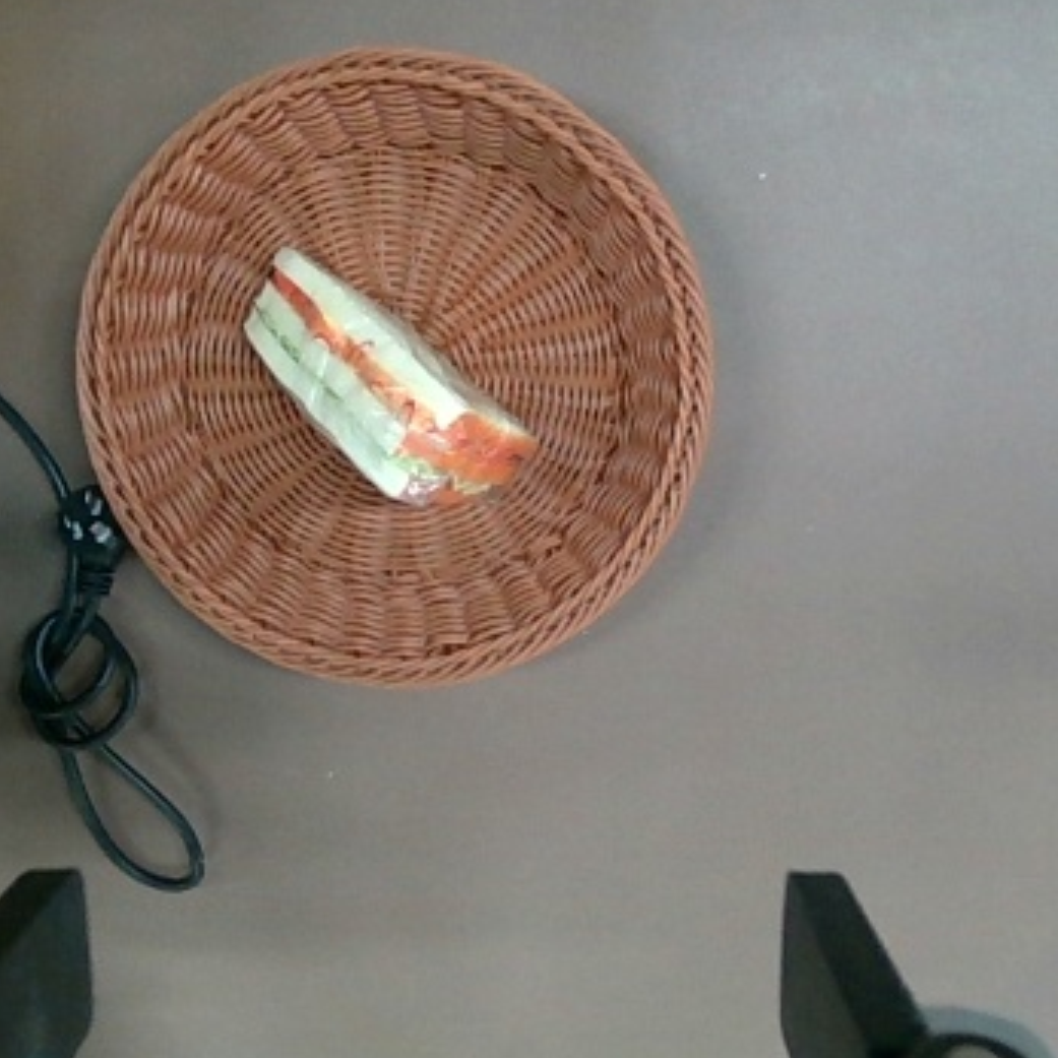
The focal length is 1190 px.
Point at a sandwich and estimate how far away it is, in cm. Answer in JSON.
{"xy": [379, 376], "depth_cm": 49.3}
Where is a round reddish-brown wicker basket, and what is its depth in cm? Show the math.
Position in the image: (407, 635)
Endpoints: (77, 367), (711, 367)
Size in pixels = 711 − 77 = 634 px
Actual size ≈ 29.1 cm
Depth = focal length × actual size / size in pixels = 1190 × 29.1 / 634 = 54.6 cm
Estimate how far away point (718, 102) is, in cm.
57.4
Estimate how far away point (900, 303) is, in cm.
59.4
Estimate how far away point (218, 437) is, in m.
0.591
